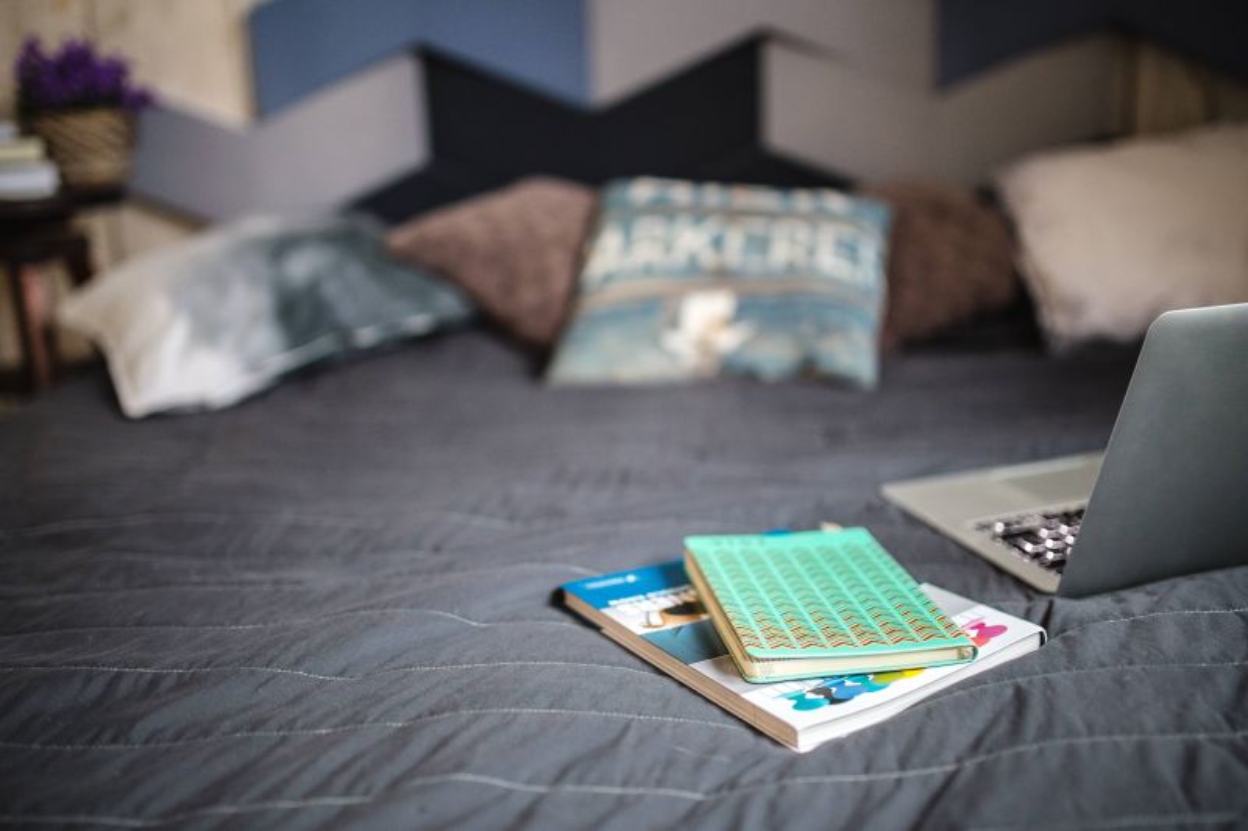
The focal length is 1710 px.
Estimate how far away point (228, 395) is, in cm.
140.9
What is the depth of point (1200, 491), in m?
0.985
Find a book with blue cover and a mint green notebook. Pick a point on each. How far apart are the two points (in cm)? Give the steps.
Book with blue cover: at (777, 705), depth ≈ 91.7 cm
Mint green notebook: at (819, 607), depth ≈ 97.4 cm
Difference in the image plane ≈ 5.5 cm
Depth difference = 97.4 - 91.7 = 5.7 cm
Distance = √(difference in the image plane² + depth difference²) = √(5.5² + 5.7²) = 7.9 cm
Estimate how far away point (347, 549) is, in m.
1.121
